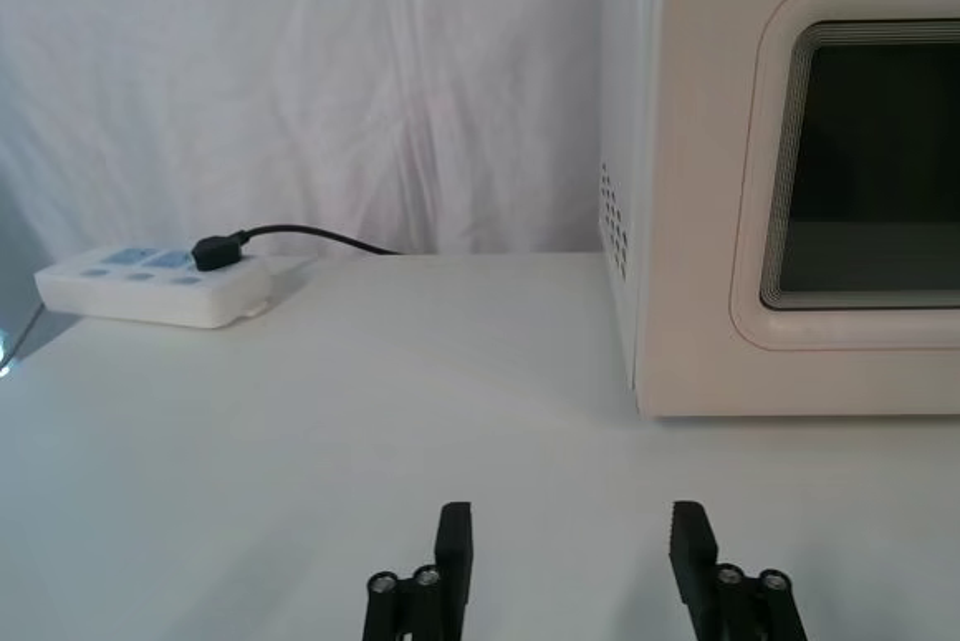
What is the maximum extent of the white power strip at (158, 285), in mm?
181 mm
What's the camera's distance to the white power strip at (158, 285), in mm?
469 mm
